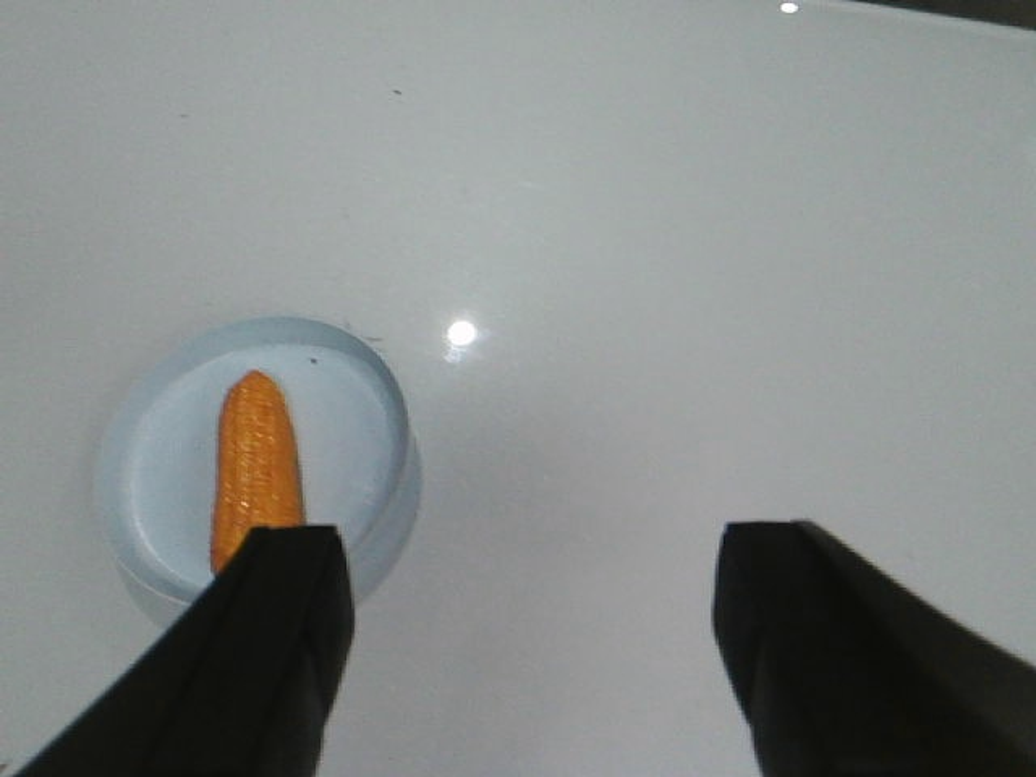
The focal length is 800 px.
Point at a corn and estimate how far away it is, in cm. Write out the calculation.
Pixel: (256, 467)
Edge pixels: (218, 471), (300, 476)
Size in pixels = √((300 - 218)² + (476 - 471)²) = 82 px
Real size ≈ 4.4 cm
Distance = focal length × real size / size in pixels = 800 × 4.4 / 82 = 42.9 cm
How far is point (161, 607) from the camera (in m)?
0.45
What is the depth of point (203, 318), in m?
0.53
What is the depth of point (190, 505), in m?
0.47
